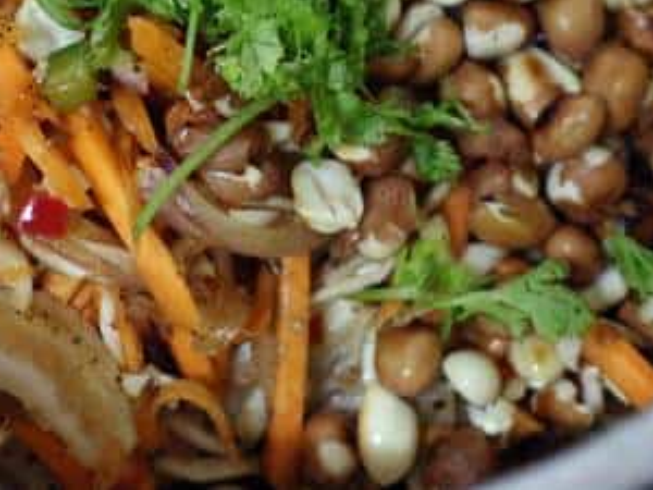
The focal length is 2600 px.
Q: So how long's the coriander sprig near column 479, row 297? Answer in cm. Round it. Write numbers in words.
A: four centimetres
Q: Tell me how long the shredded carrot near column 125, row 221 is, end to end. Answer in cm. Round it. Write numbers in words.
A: four centimetres
